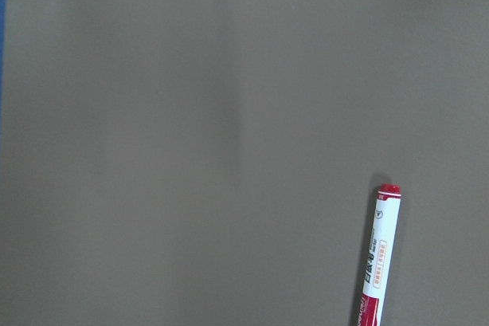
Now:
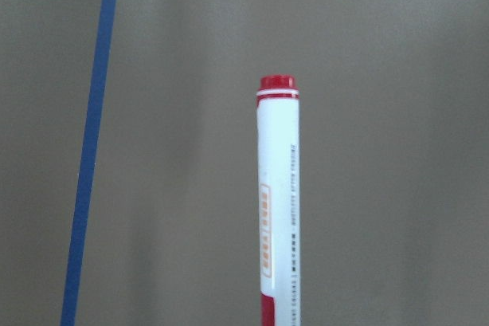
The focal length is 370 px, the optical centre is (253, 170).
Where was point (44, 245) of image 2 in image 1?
out of view
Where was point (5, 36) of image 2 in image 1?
out of view
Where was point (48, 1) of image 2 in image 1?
out of view
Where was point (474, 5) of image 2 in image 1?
out of view
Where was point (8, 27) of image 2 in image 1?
out of view
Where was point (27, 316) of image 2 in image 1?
out of view
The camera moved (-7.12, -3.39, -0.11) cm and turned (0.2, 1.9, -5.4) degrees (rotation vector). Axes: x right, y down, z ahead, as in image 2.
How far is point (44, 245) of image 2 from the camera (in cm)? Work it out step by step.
Same point in image 1: out of view, so can't triangulate
Depth by eye ~ 26.7 cm
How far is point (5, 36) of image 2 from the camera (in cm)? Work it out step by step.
Same point in image 1: out of view, so can't triangulate
Depth by eye ~ 25.8 cm
